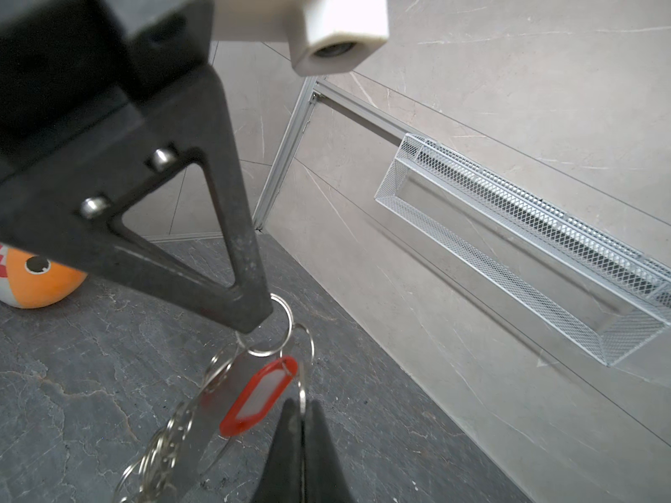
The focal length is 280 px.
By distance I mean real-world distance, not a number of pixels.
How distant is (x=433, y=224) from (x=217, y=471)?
552mm

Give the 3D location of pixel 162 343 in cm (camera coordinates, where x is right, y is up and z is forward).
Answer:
(-27.3, -13.5, 41.7)

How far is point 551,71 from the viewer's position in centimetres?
53.8

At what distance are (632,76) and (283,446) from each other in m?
0.694

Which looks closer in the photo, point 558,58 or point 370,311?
point 558,58

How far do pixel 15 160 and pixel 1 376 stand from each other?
1.358 feet

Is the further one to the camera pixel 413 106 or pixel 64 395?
pixel 413 106

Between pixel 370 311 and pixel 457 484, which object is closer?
pixel 457 484

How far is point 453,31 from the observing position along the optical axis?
1.999 feet

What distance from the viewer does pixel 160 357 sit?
39.8cm

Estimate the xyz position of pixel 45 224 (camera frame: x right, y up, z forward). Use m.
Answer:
(-0.071, 0.006, 0.061)

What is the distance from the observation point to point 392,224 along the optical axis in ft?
2.319

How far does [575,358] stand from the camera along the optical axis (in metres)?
0.560

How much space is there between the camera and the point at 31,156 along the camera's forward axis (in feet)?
0.189

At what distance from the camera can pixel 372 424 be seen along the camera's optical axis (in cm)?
51.4

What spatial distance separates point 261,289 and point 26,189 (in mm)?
69

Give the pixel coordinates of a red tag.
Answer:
(255,398)

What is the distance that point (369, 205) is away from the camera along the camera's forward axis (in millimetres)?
735
